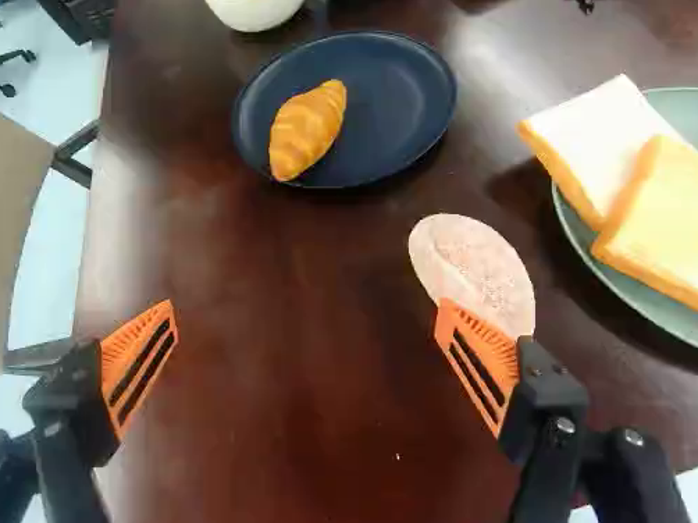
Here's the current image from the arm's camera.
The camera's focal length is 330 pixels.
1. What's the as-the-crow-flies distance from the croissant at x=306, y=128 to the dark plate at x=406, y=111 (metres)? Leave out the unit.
0.125
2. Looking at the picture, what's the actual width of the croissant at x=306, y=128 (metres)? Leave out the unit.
0.065
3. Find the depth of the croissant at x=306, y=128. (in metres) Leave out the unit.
0.328
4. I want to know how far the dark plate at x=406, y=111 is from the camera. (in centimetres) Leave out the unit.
37.1
